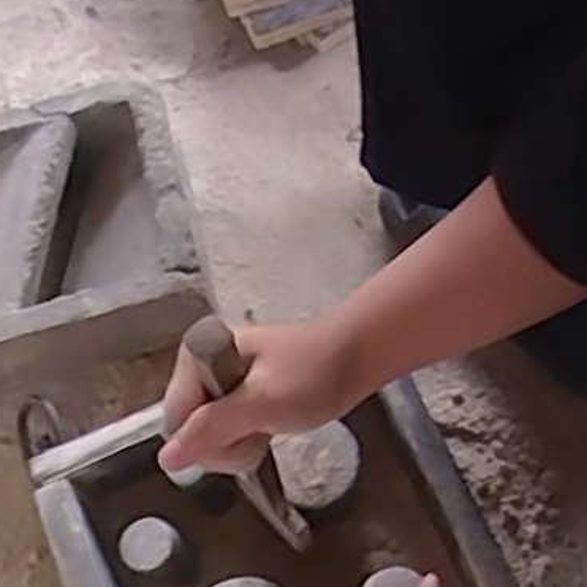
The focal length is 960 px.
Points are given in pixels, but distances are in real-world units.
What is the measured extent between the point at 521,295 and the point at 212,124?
0.458m

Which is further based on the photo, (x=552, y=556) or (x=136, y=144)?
(x=136, y=144)

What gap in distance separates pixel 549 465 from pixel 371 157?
267mm

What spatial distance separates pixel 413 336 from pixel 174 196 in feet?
1.031

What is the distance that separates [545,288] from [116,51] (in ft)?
1.854

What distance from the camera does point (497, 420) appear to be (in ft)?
2.331

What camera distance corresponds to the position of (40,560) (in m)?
0.693

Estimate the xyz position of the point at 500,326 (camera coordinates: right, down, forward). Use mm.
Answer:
(99, 16, 452)

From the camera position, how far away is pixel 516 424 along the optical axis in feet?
2.326

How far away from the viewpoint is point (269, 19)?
0.823 m

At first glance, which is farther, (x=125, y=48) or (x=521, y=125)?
(x=125, y=48)

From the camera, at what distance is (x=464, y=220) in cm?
45.8

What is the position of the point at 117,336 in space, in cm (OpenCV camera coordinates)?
(-12.8, 3.1, 70.8)

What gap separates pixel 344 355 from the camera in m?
0.442

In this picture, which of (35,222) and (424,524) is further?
(35,222)

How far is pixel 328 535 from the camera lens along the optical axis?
0.625 m

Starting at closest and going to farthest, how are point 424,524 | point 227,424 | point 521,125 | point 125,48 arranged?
point 227,424 → point 521,125 → point 424,524 → point 125,48

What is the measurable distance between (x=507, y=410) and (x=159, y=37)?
0.466m

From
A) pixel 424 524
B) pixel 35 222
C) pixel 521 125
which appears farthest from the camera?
pixel 35 222

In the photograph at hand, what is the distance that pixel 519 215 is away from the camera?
0.451 metres

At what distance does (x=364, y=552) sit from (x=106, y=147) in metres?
0.363

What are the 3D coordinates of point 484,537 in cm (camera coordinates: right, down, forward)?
(11.3, 14.4, 55.6)

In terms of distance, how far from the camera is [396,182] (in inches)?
24.40
